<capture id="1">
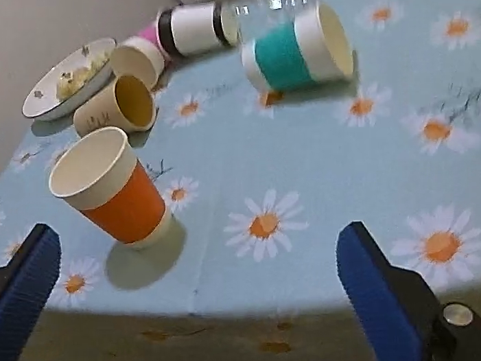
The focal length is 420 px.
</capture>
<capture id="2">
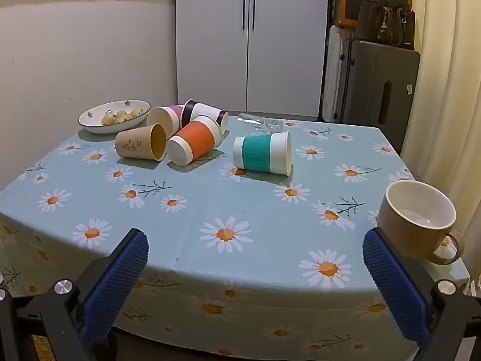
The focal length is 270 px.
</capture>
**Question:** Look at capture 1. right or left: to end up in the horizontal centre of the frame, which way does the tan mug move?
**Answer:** right

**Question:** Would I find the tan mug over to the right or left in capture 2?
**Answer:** right

